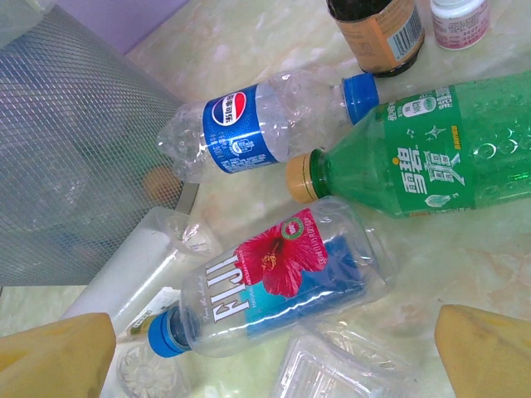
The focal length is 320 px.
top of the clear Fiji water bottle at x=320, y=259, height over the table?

roughly 54mm

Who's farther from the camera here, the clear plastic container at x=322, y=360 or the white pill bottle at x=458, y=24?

the white pill bottle

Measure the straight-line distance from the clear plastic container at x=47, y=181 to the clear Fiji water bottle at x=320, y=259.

roughly 165mm

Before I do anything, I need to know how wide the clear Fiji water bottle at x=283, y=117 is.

roughly 53mm

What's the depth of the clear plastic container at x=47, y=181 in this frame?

roughly 191mm

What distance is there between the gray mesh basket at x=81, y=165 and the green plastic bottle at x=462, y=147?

roughly 211mm

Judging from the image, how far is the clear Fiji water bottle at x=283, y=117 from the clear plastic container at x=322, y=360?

roughly 136mm

